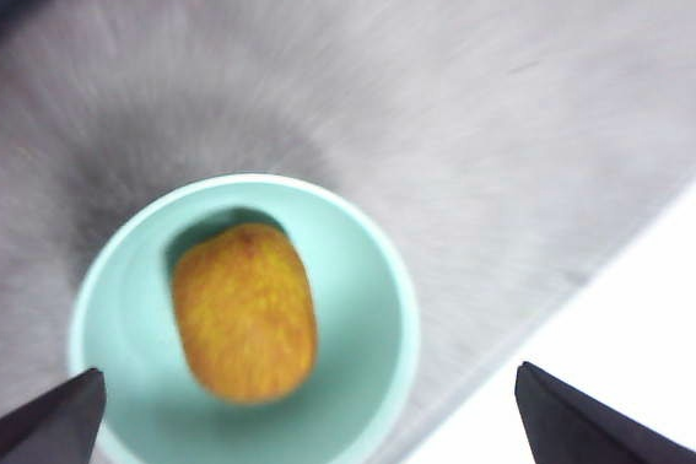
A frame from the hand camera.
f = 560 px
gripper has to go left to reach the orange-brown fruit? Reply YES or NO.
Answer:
YES
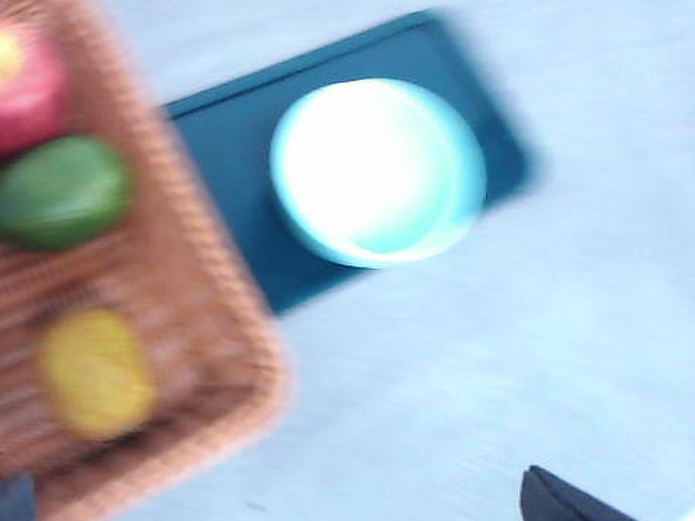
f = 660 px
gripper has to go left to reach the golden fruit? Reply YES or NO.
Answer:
YES
